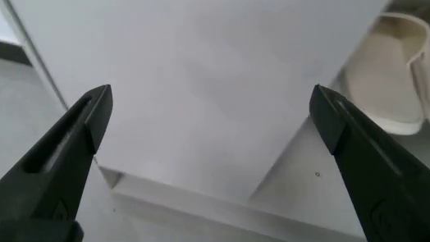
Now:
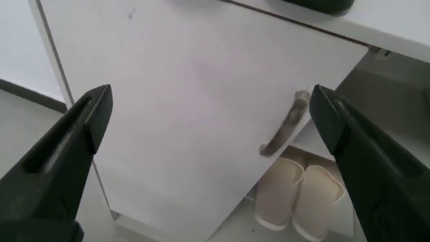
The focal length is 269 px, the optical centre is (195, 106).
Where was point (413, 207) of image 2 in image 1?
on the gripper
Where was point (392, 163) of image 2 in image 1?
on the gripper
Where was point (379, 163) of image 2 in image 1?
on the gripper
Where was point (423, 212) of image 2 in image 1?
on the gripper
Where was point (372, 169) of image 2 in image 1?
on the gripper
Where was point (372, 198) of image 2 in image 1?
on the gripper
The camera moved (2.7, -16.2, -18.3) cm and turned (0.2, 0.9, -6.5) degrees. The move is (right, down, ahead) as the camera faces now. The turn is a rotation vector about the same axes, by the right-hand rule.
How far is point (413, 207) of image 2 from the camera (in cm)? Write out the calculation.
Same point in image 1: it moves with the camera, so can't triangulate
Depth by eye ≈ 6.6 cm
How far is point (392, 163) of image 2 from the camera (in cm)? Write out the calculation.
Same point in image 1: it moves with the camera, so can't triangulate
Depth by eye ≈ 7.8 cm
